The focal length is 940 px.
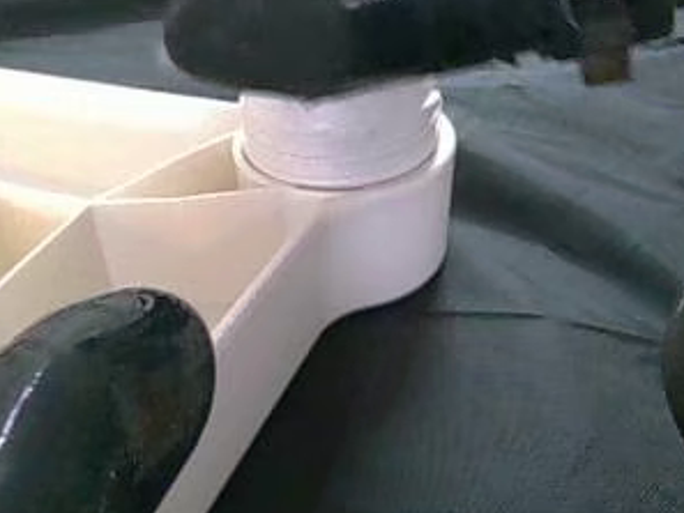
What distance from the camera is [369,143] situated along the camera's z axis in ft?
0.717

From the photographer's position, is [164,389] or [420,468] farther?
[420,468]

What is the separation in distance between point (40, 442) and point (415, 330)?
0.611 feet

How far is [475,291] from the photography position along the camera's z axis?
0.866 feet

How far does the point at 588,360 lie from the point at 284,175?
9.0 cm

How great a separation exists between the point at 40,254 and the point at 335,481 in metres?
0.080

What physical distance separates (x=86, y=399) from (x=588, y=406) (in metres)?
0.168

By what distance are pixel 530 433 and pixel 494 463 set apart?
13 millimetres

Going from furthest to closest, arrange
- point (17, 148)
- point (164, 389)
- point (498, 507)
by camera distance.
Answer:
point (17, 148)
point (498, 507)
point (164, 389)

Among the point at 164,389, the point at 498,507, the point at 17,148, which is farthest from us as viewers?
the point at 17,148

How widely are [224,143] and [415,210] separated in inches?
2.04

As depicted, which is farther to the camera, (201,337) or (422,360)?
(422,360)

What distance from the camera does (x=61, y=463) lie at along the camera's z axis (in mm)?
69

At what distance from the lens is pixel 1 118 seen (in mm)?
277

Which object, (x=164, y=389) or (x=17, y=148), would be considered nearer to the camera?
(x=164, y=389)

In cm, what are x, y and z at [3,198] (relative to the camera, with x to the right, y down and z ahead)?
(-7.9, -1.4, 21.9)

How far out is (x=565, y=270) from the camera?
27.0 cm

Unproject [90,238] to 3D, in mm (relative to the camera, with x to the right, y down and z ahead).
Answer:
(-56, -4, 210)

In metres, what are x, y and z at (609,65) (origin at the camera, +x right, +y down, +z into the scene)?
(0.046, -0.033, 0.161)

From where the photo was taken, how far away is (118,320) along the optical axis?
8.8 centimetres

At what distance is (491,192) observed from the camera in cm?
30.8

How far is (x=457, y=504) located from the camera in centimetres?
20.0

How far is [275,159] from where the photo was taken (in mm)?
224
